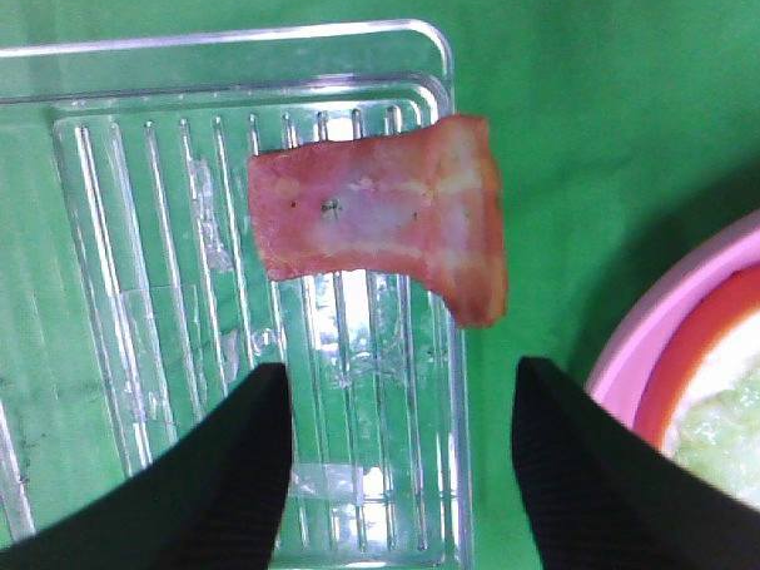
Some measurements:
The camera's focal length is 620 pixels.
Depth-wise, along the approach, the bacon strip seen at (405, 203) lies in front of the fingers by 3.1 in.
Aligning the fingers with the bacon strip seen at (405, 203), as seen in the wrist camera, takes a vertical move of 0.7 in up.
